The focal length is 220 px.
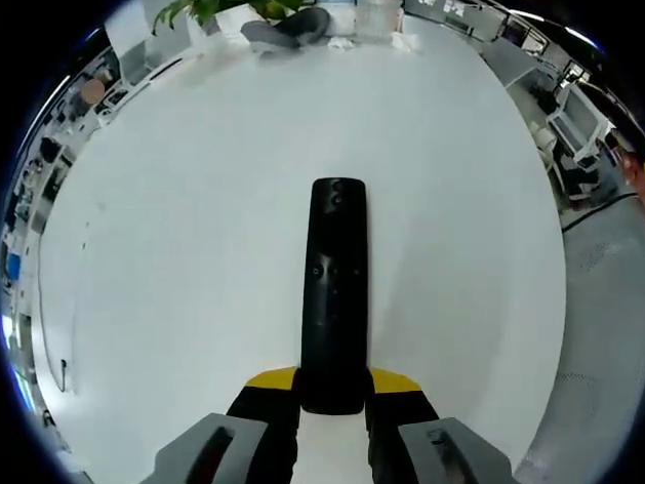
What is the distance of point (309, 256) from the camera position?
0.394 feet

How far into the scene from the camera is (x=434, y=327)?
12.1cm

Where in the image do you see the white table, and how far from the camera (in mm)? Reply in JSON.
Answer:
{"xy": [179, 223], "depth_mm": 156}

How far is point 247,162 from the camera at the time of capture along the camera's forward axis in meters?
0.173

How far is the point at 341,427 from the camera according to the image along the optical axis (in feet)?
0.329

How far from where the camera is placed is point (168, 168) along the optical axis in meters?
0.182

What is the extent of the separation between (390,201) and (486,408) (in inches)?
7.28

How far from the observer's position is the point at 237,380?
0.113 metres

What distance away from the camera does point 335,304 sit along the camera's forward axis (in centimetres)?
10.7

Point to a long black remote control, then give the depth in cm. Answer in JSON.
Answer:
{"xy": [335, 294], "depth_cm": 10.9}

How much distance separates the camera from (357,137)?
0.178 metres

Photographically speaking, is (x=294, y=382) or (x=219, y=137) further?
(x=219, y=137)

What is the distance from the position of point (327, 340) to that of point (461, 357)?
0.324 feet

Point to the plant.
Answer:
(215,7)

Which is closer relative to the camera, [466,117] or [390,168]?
[390,168]

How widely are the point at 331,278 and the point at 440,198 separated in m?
0.113

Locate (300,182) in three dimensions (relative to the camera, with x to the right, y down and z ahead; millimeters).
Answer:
(-17, -46, 162)

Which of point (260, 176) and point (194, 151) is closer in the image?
point (260, 176)

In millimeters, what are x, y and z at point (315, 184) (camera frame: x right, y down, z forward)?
(-5, -36, 133)

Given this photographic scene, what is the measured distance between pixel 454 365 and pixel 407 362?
0.038m
